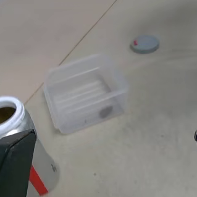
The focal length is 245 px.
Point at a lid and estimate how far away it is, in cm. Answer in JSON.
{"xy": [144, 44], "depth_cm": 40.8}
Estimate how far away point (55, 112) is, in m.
0.323
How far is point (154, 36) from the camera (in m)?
0.427
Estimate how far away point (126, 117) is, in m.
0.315
